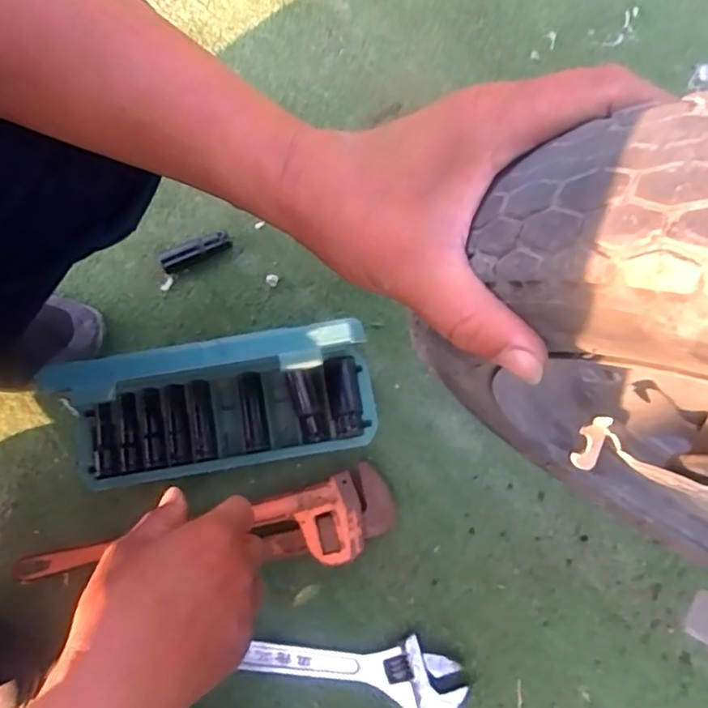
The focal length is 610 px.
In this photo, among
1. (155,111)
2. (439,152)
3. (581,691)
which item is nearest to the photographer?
(439,152)

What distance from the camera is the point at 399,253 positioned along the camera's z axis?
0.230 metres

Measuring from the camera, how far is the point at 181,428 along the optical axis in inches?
23.58

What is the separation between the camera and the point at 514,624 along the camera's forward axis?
592 mm

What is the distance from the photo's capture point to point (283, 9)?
74.8cm

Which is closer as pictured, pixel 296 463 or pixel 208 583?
pixel 208 583

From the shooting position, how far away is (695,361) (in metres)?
0.176

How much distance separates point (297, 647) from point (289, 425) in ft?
0.687

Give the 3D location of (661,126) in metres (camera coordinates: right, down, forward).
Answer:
(0.088, -0.065, 0.175)

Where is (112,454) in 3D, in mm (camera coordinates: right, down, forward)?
(-234, 98, 590)

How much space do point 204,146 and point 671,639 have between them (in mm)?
605

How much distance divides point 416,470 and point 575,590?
0.625 ft

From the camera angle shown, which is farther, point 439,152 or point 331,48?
point 331,48

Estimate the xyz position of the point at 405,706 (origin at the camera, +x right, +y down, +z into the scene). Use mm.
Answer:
(48, 326, 564)

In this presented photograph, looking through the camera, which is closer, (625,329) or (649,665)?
(625,329)

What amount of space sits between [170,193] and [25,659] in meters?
0.491

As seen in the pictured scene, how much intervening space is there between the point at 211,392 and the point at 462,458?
0.862 ft

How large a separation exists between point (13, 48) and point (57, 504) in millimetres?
485

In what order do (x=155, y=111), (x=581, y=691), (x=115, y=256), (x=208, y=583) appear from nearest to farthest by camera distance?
(x=155, y=111)
(x=208, y=583)
(x=581, y=691)
(x=115, y=256)

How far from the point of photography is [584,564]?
0.598 metres

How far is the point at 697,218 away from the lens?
0.506ft

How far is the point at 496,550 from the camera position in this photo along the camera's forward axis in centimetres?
60.2

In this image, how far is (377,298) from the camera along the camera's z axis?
65.0cm
